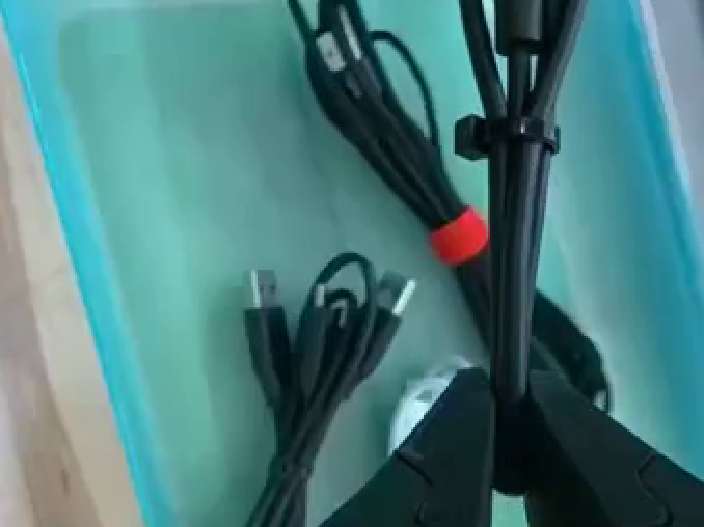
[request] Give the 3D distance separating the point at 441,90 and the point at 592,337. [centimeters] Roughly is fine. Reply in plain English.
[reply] The point at 441,90 and the point at 592,337 are 12cm apart.
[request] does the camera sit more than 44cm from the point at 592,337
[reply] No
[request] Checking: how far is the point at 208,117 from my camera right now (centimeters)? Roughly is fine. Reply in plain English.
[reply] The distance between the lens and the point at 208,117 is 24cm.
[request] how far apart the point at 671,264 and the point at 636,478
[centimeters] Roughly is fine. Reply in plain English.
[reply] The distance from the point at 671,264 to the point at 636,478 is 19cm.
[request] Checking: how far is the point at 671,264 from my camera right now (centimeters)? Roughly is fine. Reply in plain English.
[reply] The depth of the point at 671,264 is 24cm.
